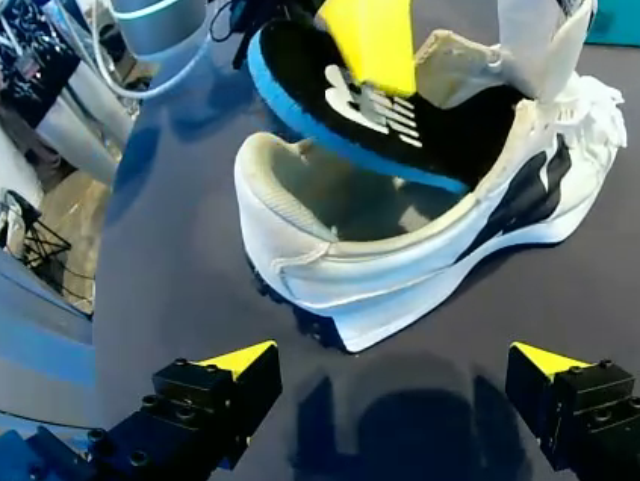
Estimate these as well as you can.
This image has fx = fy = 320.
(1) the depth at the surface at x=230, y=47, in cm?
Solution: 42.1 cm
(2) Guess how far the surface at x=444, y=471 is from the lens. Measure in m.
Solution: 0.135 m
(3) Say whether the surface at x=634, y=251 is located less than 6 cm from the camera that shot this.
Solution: no
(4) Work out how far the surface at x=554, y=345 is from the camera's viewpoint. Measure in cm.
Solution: 14.6 cm
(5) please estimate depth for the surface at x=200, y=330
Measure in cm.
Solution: 21.6 cm
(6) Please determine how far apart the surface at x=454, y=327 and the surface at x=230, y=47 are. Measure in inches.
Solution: 19.2 in
